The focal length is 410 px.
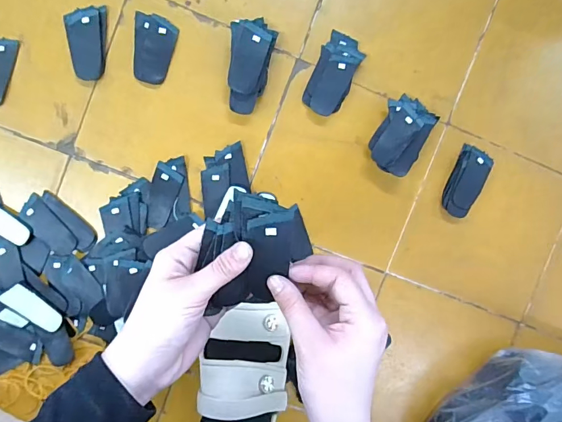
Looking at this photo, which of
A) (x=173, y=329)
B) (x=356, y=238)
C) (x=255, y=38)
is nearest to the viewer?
(x=173, y=329)

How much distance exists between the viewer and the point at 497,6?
495 millimetres

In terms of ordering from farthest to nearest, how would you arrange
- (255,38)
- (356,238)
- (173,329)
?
(356,238)
(255,38)
(173,329)

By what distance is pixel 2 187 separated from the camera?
0.46 meters

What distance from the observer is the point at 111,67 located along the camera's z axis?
0.45 m

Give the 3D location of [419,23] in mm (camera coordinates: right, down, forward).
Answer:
(166, -225, 490)

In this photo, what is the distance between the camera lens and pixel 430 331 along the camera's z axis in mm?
524

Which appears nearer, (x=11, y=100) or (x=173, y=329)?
(x=173, y=329)

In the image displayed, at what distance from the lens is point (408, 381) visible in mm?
532

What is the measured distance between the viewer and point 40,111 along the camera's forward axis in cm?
44.8

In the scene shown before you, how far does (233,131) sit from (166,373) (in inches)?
11.14

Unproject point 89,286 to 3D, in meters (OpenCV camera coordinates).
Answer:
(-0.216, 0.085, 0.459)

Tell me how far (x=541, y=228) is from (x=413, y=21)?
31.0 centimetres

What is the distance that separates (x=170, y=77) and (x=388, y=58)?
25.9cm

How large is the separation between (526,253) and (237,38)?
453mm

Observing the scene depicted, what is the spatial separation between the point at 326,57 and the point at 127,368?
0.38 meters

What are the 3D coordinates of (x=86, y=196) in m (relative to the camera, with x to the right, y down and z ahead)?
(-0.223, -0.017, 0.467)

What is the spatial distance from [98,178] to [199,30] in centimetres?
20.3

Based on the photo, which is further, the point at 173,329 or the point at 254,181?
the point at 254,181

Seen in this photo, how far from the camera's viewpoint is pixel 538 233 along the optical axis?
530mm

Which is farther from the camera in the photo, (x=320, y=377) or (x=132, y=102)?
(x=132, y=102)

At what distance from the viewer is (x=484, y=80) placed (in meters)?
0.50

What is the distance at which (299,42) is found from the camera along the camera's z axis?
0.47m
